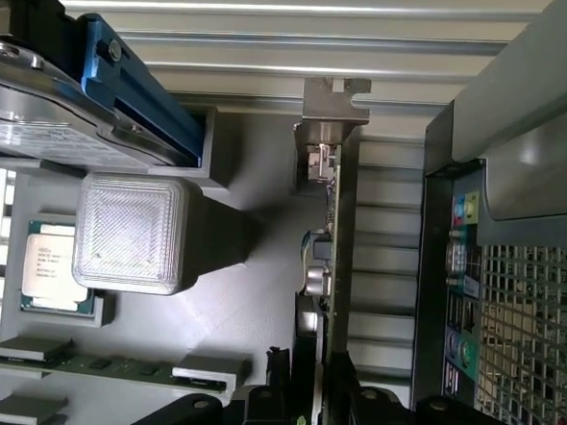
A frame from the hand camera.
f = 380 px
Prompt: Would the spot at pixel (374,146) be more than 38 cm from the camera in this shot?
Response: no

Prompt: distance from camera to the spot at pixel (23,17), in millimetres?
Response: 84 mm

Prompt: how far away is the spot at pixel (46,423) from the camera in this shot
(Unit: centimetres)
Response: 21.5 cm

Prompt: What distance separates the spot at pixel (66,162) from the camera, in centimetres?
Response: 21.0 cm

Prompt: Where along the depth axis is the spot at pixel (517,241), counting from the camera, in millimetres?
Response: 139 mm

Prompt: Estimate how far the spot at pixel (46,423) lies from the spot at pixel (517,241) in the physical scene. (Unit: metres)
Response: 0.263 m

